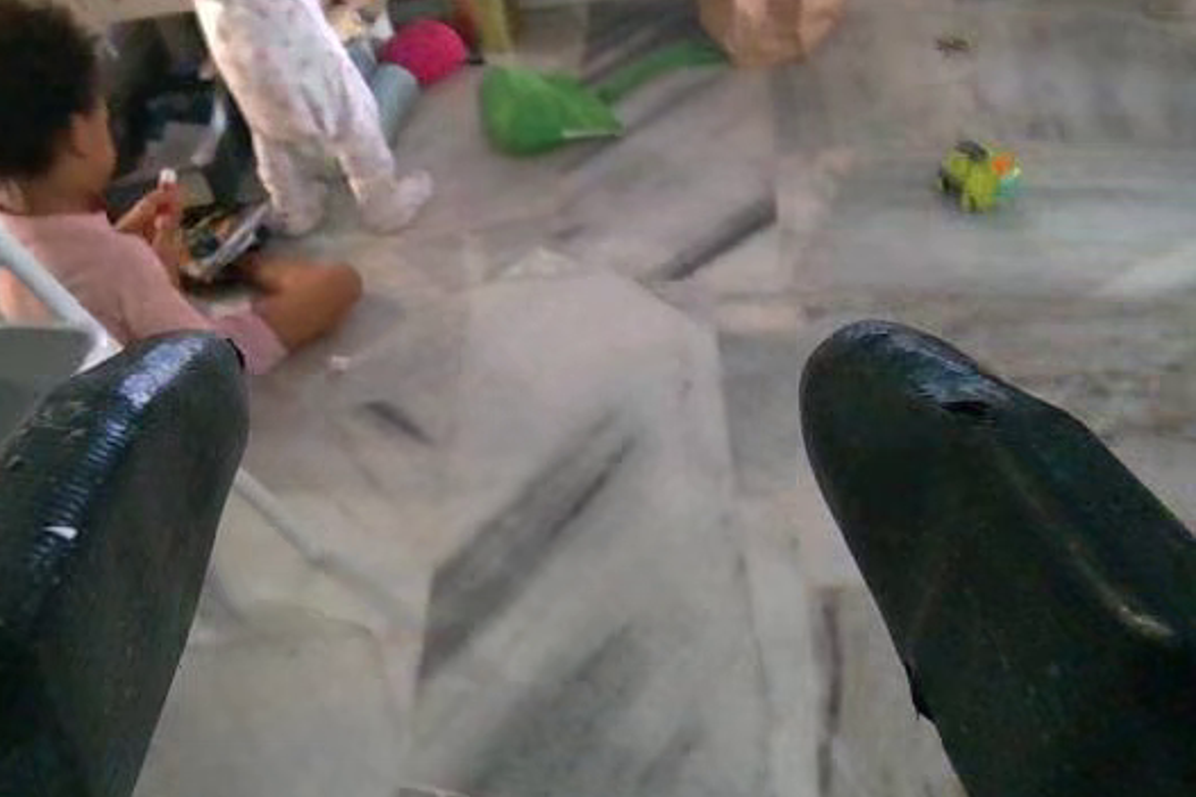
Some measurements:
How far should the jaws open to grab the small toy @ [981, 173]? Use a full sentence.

The estimated width of the small toy @ [981, 173] is 9 cm.

